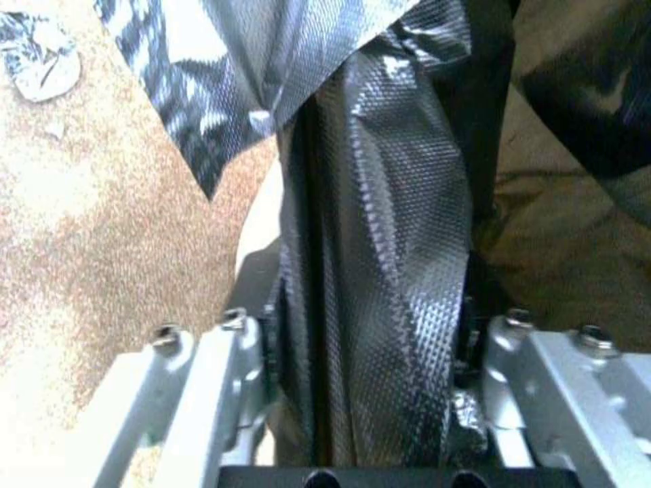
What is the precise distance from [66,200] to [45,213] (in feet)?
0.051

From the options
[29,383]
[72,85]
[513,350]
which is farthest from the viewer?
[72,85]

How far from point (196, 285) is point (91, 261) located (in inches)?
3.29

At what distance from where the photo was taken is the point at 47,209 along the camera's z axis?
0.259 metres

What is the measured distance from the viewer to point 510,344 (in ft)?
0.304

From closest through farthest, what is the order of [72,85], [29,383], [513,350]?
[513,350]
[29,383]
[72,85]

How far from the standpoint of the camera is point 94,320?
262 millimetres

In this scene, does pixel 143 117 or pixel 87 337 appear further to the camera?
pixel 143 117

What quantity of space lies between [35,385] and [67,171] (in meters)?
0.126

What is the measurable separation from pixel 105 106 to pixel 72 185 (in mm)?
62

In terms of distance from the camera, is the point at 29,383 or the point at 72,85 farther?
the point at 72,85

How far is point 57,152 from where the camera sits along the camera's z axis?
26.9 centimetres

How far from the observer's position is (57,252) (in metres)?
0.257

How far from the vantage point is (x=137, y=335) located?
0.904 ft

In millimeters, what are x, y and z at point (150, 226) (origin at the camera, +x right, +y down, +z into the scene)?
(-157, -12, 296)

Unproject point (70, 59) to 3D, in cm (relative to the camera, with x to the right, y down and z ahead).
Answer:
(-22.3, -12.0, 28.5)

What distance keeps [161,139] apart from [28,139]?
0.318 ft

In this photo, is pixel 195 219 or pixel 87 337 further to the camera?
pixel 195 219

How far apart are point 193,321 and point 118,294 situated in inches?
2.47

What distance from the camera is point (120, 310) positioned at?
0.273 metres

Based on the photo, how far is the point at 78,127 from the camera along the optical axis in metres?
0.280

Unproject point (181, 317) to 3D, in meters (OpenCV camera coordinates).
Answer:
(-0.129, 0.049, 0.296)

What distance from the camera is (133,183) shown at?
29.5 cm
